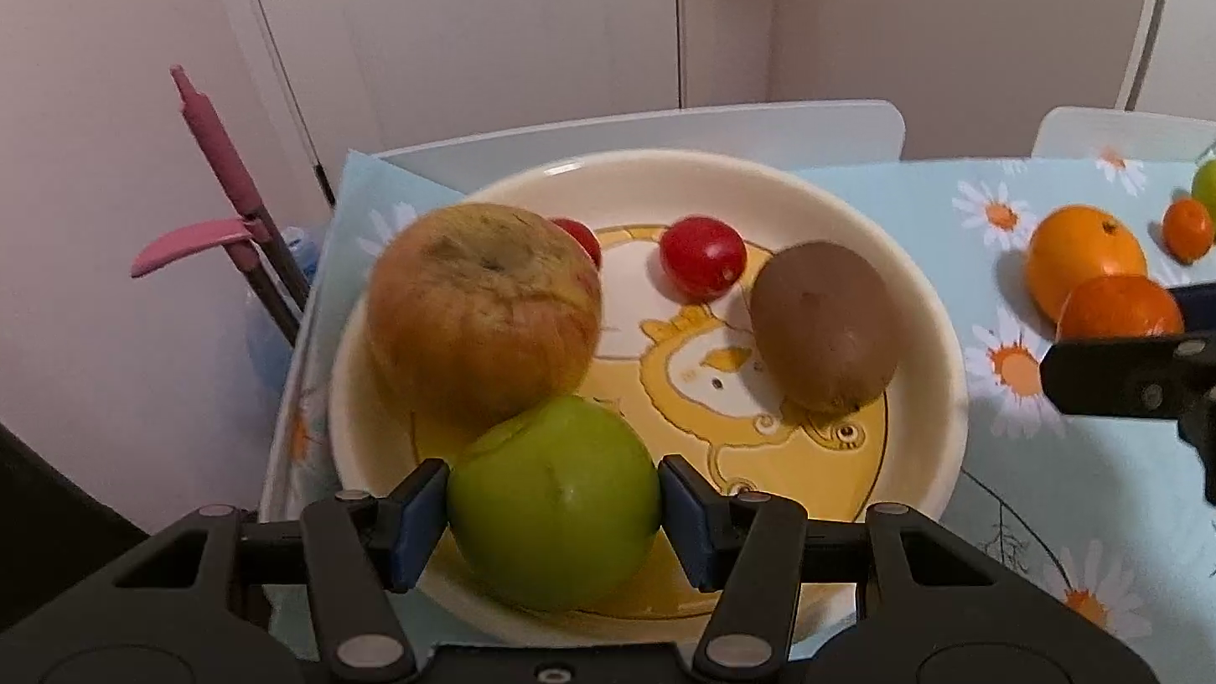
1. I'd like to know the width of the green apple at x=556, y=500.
4.7 centimetres.
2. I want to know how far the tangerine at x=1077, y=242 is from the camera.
18.4 centimetres.
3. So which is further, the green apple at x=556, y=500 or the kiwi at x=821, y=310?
The kiwi.
